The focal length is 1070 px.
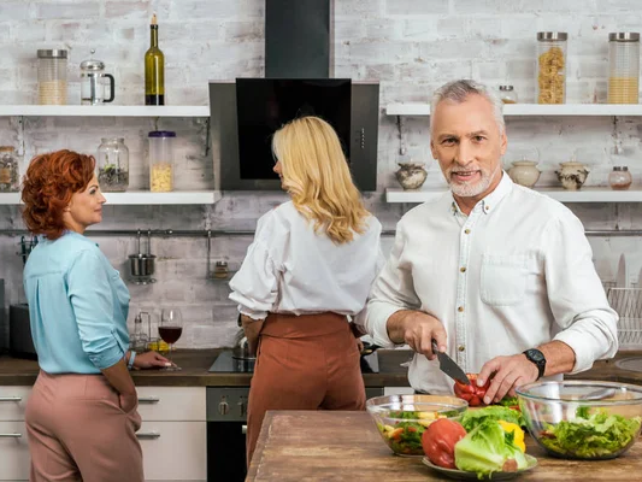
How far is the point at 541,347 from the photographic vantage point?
7.89 feet

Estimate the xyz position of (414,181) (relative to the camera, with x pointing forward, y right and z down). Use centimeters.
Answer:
(449, 40, -25)

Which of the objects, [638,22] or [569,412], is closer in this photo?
[569,412]

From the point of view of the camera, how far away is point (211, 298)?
478 centimetres

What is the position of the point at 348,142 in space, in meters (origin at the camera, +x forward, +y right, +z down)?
(4.40, 0.11, -0.40)

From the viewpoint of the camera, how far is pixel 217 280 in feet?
15.7

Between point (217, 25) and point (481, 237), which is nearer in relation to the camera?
point (481, 237)

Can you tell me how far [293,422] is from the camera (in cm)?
236

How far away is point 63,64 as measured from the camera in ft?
15.0

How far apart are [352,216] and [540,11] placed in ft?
5.23

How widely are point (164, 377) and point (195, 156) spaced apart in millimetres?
1105

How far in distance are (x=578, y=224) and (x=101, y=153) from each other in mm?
2511

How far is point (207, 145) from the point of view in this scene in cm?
472

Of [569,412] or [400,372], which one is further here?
[400,372]

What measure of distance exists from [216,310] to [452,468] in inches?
117

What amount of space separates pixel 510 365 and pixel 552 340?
0.24 m

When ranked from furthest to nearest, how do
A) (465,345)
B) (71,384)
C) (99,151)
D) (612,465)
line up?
(99,151)
(71,384)
(465,345)
(612,465)

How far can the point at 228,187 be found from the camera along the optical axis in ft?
15.0

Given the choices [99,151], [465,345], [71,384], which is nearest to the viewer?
[465,345]

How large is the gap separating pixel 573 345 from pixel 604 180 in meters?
2.47

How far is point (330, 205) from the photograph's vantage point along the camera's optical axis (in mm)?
3629

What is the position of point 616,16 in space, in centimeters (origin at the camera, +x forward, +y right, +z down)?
(464, 129, -98)

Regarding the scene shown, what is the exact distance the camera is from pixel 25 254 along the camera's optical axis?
466 centimetres
